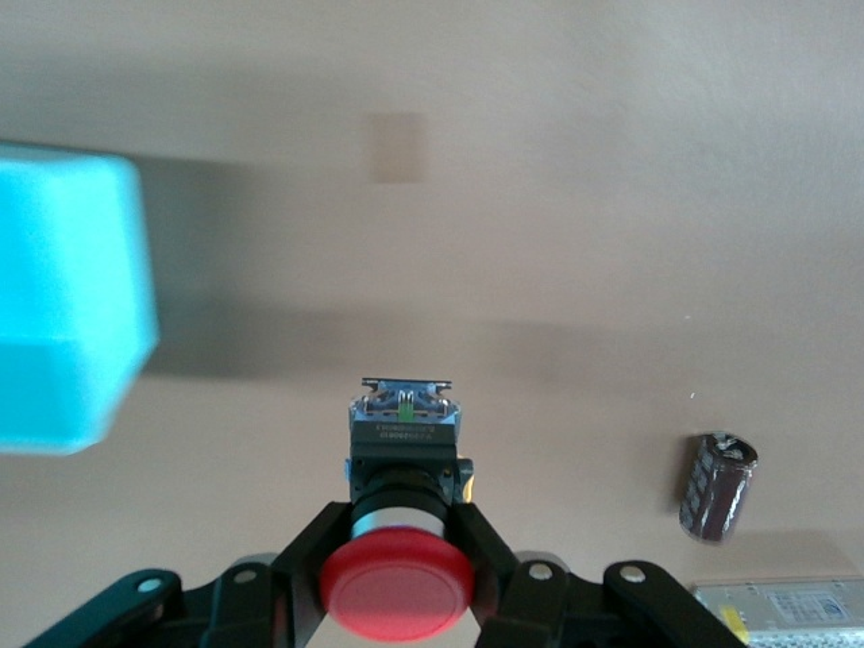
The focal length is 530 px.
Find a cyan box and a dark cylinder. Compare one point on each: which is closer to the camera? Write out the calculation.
Cyan box: at (62, 305), depth ≈ 17.9 cm
Dark cylinder: at (714, 488), depth ≈ 29.7 cm
Comparison: 17.9 < 29.7
Closer to the camera: cyan box
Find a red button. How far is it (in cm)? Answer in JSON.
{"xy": [397, 582], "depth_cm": 12.4}
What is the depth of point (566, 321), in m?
0.27
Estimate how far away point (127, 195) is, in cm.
22.4
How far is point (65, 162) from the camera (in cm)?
19.0
